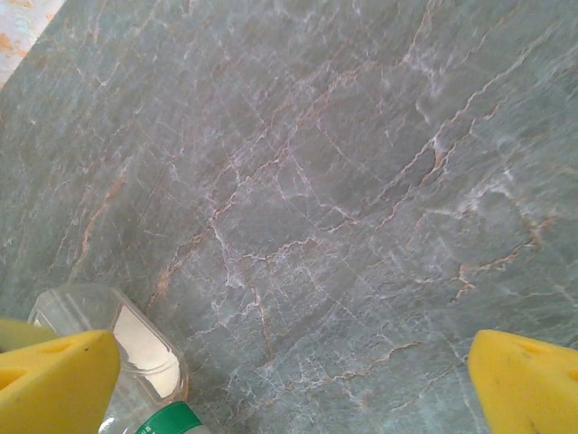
Point x=396, y=402 appears at a camera distance of fifteen centimetres.
The scene depth at point x=471, y=220 is fifteen centimetres.
From the look of it, point x=429, y=97 is sixteen centimetres from the camera.
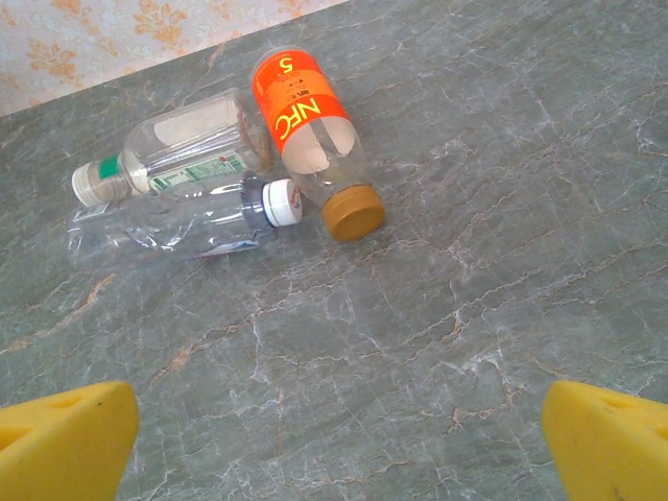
Point x=21, y=373 appears at a camera distance of thirty-three centimetres.
The scene depth at point x=631, y=284 is twenty-three centimetres.
From the look of it, point x=103, y=337 is thirty-two centimetres from the camera.
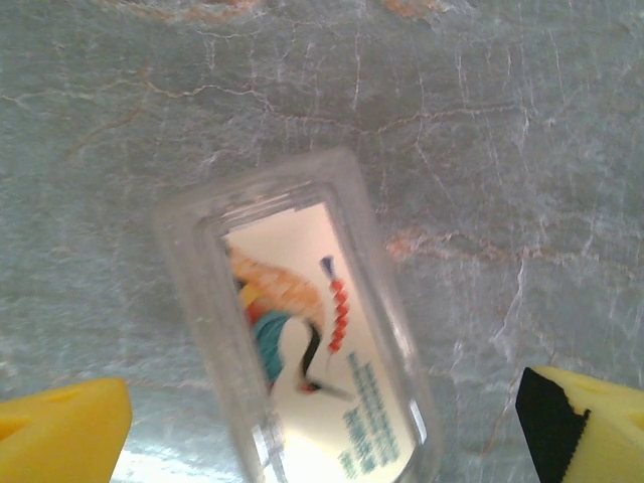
Point x=419, y=411 appears at a camera distance of seventeen centimetres.
The scene depth at point x=289, y=223 is ten centimetres.
From the look of it, point x=338, y=177 is sixteen centimetres from the camera.
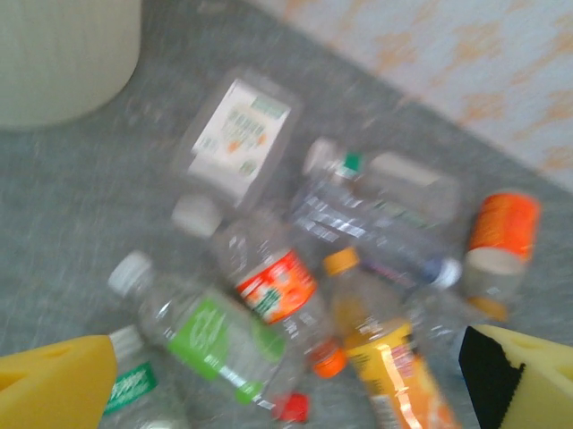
Point x=296, y=204 appears at a camera distance of thirty-four centimetres.
The scene depth at point x=54, y=189 is thirty centimetres.
From the look of it, point x=519, y=260 is thirty-seven centimetres from the camera.
